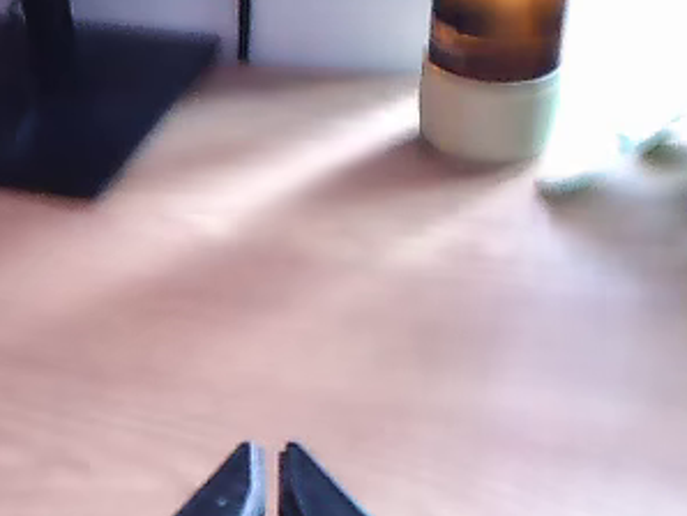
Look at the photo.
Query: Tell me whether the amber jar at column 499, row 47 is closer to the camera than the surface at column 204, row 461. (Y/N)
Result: N
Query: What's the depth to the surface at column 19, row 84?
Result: Around 20 inches
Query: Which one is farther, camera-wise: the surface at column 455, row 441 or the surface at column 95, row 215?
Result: The surface at column 95, row 215
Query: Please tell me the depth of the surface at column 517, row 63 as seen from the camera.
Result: Around 18 inches
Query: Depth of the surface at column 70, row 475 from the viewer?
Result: Around 12 inches
